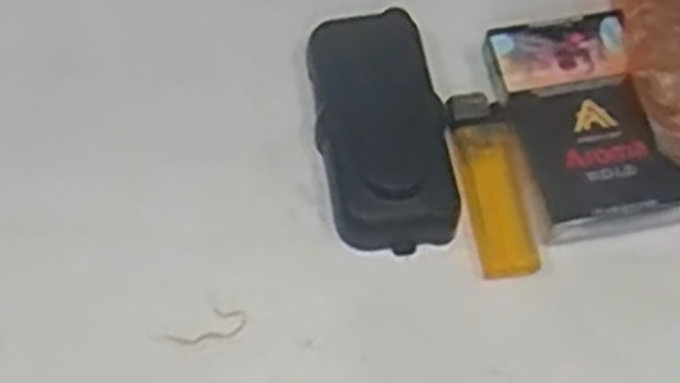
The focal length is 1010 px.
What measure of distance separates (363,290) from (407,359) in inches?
1.28

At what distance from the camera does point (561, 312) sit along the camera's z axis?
39.9cm

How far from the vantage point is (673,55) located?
420mm

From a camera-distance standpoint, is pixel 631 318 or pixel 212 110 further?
pixel 212 110

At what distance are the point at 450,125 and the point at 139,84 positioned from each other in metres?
0.137

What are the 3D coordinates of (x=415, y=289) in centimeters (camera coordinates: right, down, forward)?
(3.0, 3.9, 40.4)

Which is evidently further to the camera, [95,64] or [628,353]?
[95,64]

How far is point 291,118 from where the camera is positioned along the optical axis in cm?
43.2

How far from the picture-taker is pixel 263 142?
428 mm

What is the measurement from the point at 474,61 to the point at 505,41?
0.016m

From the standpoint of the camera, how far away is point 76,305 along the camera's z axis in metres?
0.400

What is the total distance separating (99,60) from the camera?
45.2 cm

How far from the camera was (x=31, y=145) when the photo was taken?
16.92 inches

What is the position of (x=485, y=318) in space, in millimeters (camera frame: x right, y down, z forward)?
(56, 49, 398)

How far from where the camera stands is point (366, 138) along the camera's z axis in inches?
16.55

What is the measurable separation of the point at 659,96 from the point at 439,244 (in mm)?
107

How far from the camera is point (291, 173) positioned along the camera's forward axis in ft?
1.381

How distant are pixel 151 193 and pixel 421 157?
0.113 meters

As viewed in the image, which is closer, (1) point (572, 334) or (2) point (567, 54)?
(1) point (572, 334)

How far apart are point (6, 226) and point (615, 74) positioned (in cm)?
26.2

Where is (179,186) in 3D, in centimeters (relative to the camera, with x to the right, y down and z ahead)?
(-6.8, -0.2, 42.3)
